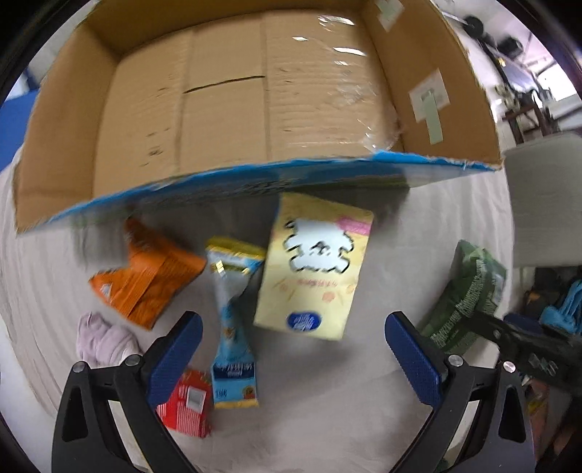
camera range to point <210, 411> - 6.5 inches.
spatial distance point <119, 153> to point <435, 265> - 11.8 inches.
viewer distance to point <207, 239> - 6.2 inches.
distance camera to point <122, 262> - 6.1 inches.
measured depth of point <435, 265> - 6.5 inches.
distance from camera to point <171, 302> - 6.3 inches.
